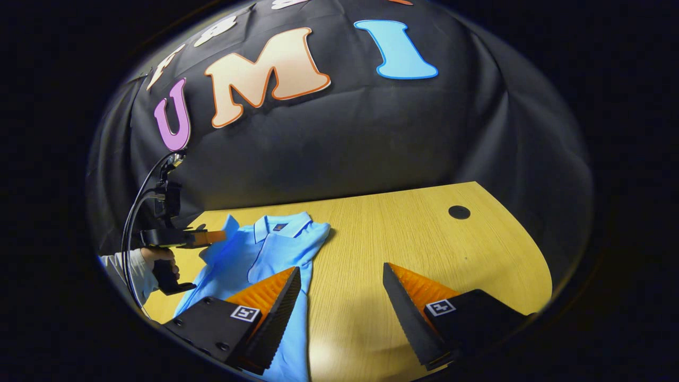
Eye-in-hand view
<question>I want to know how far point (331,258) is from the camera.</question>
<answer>31.1 cm.</answer>
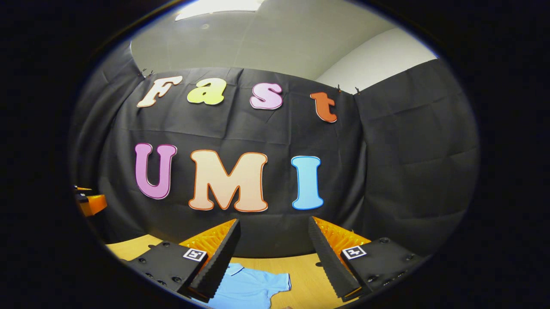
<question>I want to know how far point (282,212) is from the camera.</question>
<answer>61.8 cm.</answer>
